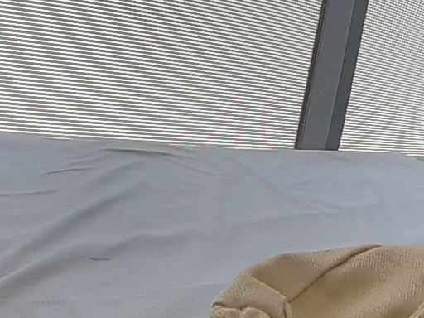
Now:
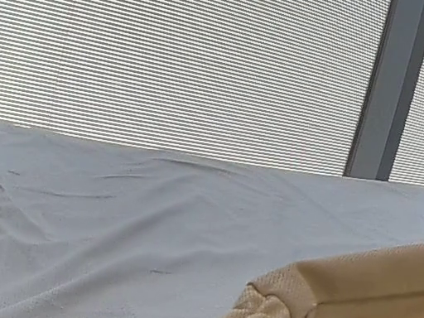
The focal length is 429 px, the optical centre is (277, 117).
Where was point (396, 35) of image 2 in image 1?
[338, 3]
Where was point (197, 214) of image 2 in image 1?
[140, 198]
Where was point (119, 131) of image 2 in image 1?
[66, 118]
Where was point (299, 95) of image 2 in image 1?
[244, 70]
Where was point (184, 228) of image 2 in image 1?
[125, 214]
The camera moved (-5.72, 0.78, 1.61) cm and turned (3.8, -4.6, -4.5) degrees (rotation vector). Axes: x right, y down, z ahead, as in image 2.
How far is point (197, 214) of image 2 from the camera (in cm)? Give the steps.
Same point in image 1: (140, 198)
Lens distortion: too large to triangulate
Depth by eye ≈ 71.9 cm
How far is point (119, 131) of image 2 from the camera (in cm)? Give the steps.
Same point in image 1: (66, 118)
Lens distortion: too large to triangulate
Depth by eye ≈ 113.6 cm
